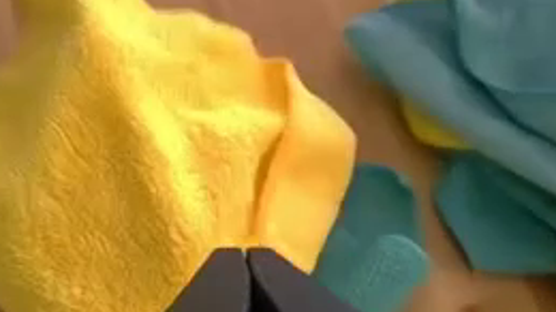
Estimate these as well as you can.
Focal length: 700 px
Which is closer: the spot at pixel (388,50), the spot at pixel (268,210)? Use a full sentence.
Of the spot at pixel (388,50) and the spot at pixel (268,210), the lower depth value goes to the spot at pixel (268,210).
For the log: distance between the spot at pixel (54,300) and the spot at pixel (67,201)? Use a full sentence.
The straight-line distance between the spot at pixel (54,300) and the spot at pixel (67,201) is 3.8 centimetres.
Could you estimate how far the spot at pixel (315,80) is from the camera? Use a full sentence.
The z-distance from the camera to the spot at pixel (315,80) is 39.8 centimetres.
camera to the spot at pixel (157,242) distance pls
Use a full sentence.
From the viewpoint of this photo, the spot at pixel (157,242) is 25.8 centimetres away.
what is distance of the spot at pixel (54,300) to the camera
Use a full sentence.
Along the camera's viewing axis, the spot at pixel (54,300) is 24.9 centimetres out.
what depth is the spot at pixel (452,298) at
Use a full sentence.
The range from the camera to the spot at pixel (452,298) is 35.9 centimetres.
